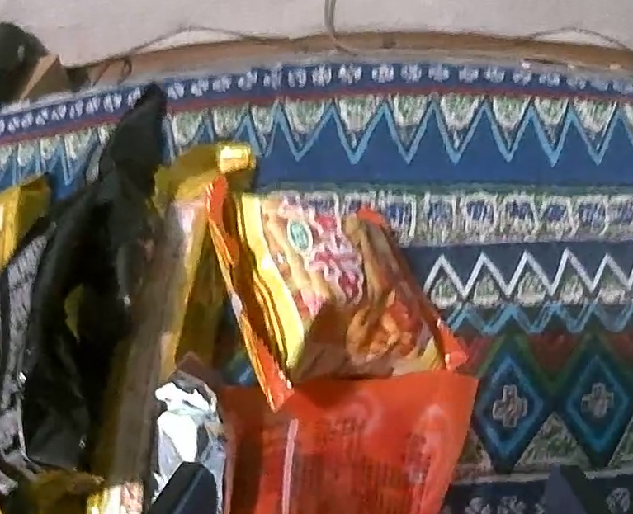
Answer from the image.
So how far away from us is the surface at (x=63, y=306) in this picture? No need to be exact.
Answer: The depth is 6 inches.
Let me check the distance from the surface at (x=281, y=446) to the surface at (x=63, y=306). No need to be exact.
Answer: Around 3 inches, point to point.
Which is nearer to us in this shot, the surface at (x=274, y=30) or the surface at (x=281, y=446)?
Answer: The surface at (x=281, y=446), by the look of it.
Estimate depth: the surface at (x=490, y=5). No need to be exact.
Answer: The depth is 28 inches.
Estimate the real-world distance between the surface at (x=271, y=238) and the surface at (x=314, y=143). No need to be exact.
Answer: They're about 4 inches apart.
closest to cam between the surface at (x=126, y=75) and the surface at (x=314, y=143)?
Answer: The surface at (x=314, y=143), by the look of it.
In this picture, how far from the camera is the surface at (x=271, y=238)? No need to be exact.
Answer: Estimated at 6 inches.
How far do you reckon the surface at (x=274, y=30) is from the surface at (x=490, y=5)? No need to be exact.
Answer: 14 inches or so.
